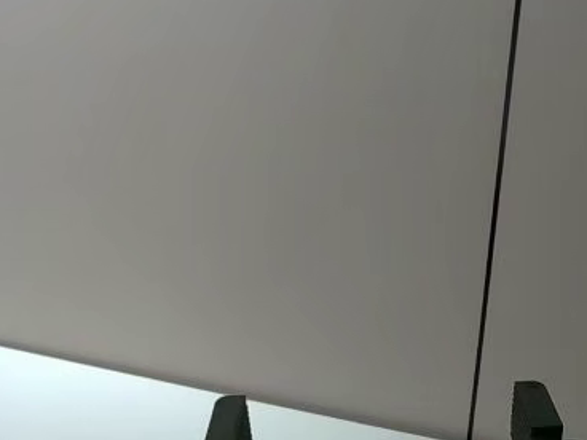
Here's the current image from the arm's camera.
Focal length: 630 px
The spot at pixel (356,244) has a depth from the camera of 52.9 centimeters.
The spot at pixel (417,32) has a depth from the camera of 45.1 centimeters.
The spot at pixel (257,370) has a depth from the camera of 61.9 centimeters.
